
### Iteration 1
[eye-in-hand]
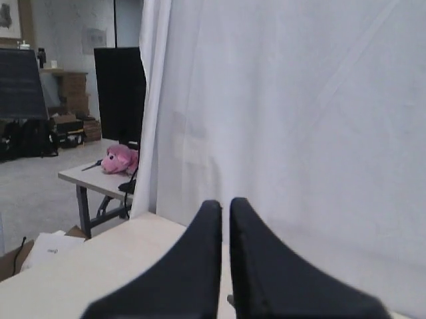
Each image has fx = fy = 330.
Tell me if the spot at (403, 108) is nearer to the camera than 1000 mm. yes
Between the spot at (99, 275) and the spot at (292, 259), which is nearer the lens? the spot at (292, 259)

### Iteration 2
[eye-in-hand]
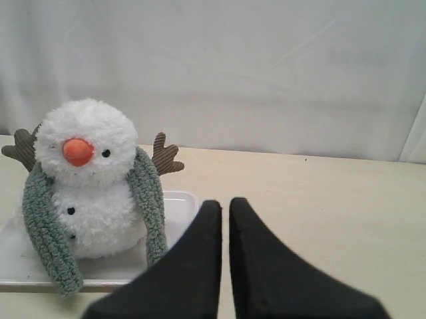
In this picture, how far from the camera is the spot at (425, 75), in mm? Roughly 641 mm.
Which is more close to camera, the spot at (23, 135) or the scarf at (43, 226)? It's the scarf at (43, 226).

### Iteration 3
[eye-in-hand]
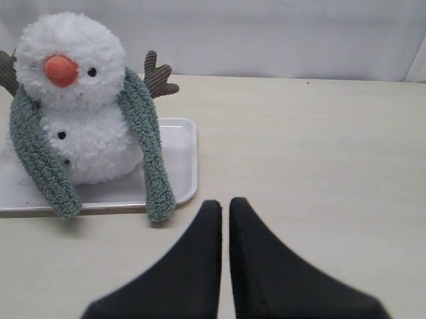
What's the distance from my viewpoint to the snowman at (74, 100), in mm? Close to 328 mm.

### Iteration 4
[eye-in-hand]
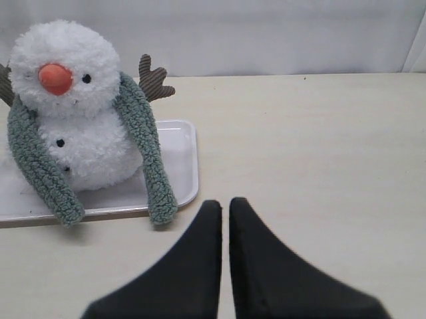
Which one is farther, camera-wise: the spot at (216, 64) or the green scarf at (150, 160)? That's the spot at (216, 64).
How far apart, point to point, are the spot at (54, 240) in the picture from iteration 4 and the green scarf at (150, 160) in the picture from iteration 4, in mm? Around 129 mm.
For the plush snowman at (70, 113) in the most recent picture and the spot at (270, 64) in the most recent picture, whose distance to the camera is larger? The spot at (270, 64) in the most recent picture is more distant.
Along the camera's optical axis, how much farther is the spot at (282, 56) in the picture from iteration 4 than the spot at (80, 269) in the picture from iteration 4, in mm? The spot at (282, 56) in the picture from iteration 4 is 357 mm farther back.
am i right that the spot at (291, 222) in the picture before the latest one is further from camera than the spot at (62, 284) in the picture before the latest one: yes
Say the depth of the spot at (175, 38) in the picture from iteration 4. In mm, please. The spot at (175, 38) in the picture from iteration 4 sits about 657 mm away.
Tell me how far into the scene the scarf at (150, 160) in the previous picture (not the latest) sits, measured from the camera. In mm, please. Somewhere near 352 mm.
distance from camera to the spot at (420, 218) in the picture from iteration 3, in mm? Roughly 375 mm.
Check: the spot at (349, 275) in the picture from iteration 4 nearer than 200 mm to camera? no
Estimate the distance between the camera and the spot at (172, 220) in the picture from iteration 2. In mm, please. The depth is 492 mm.
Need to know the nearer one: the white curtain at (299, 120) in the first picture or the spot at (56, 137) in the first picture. Going with the white curtain at (299, 120) in the first picture.
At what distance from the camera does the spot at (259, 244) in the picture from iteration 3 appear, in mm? Looks like 82 mm.
